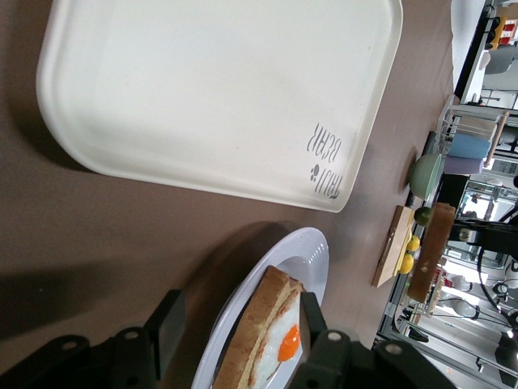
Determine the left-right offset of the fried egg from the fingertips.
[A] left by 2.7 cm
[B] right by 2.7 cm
[B]

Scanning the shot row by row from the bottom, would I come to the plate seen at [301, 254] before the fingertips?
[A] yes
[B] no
[B]

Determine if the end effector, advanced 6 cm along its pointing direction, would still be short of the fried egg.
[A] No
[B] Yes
[B]

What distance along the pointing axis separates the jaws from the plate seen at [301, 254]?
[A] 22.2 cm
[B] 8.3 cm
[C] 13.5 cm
[C]

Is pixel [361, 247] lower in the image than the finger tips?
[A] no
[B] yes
[A]

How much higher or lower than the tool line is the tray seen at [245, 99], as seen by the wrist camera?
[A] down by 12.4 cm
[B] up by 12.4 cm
[B]

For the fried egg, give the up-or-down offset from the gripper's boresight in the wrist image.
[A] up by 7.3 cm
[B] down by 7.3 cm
[B]

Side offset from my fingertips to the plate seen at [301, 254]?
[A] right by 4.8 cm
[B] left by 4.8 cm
[A]

